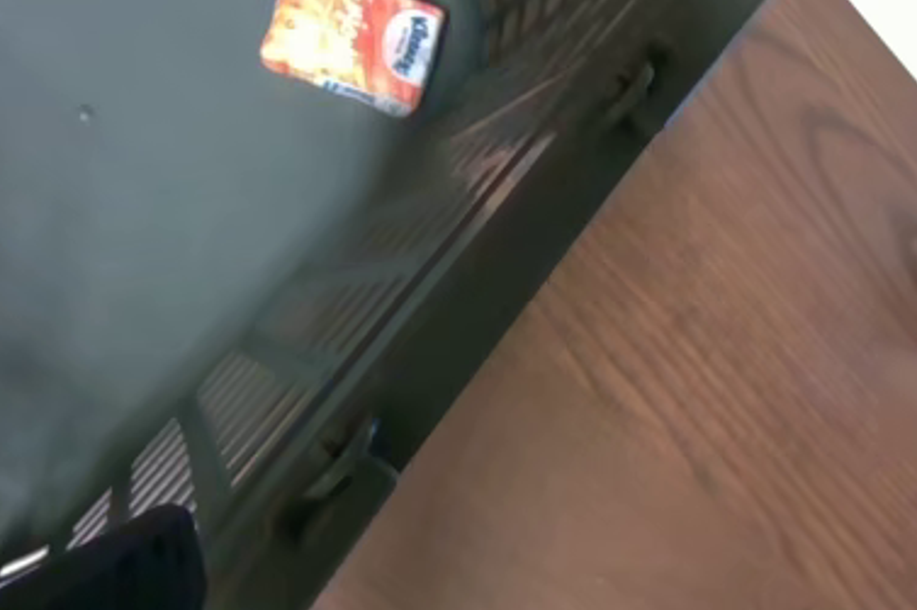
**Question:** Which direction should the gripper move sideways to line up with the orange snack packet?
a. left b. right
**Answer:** a

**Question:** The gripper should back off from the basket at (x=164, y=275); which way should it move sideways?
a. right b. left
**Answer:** a

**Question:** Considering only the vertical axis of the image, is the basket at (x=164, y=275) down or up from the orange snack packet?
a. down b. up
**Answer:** a

